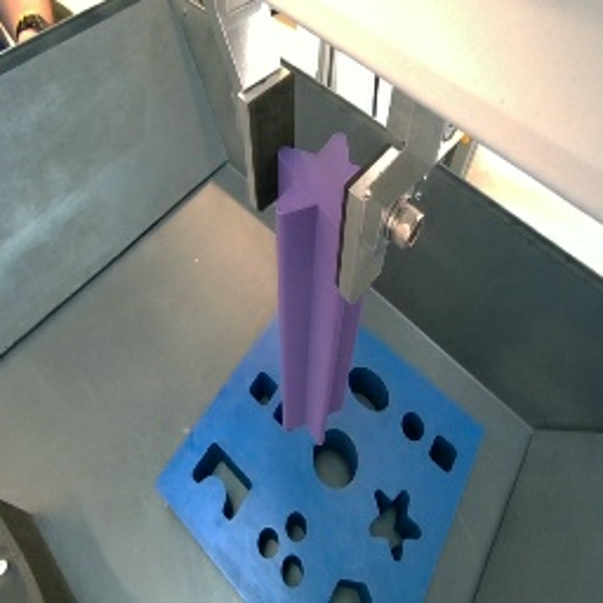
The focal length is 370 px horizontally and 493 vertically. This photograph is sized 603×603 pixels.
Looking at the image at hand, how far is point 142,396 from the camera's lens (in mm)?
423

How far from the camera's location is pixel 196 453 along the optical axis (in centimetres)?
34.8

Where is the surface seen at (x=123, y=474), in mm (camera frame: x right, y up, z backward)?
(-181, -138, -386)

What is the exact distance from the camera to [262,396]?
414mm

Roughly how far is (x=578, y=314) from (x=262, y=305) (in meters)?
0.337

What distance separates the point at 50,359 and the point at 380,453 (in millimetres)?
392

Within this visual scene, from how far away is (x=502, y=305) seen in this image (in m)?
0.386

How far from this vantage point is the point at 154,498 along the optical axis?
377mm

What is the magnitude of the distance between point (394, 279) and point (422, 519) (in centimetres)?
22.0

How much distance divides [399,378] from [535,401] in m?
0.158

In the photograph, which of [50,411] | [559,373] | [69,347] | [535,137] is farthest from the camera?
[69,347]

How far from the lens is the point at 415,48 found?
7.4 cm

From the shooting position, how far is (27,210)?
450mm

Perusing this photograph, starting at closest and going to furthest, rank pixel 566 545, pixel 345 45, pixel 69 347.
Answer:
1. pixel 345 45
2. pixel 566 545
3. pixel 69 347

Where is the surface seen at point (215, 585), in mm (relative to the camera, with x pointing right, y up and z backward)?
(-75, -202, -345)

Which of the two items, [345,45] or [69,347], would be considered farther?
[69,347]

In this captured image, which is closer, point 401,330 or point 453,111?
point 453,111

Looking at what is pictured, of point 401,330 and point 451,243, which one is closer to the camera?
point 451,243

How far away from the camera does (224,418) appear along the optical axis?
0.363 m

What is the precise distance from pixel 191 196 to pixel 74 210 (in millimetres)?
159

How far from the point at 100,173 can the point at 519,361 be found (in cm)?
54.8

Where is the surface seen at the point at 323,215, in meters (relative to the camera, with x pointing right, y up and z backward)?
(0.011, 0.024, -0.136)

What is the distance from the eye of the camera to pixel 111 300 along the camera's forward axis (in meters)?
0.478
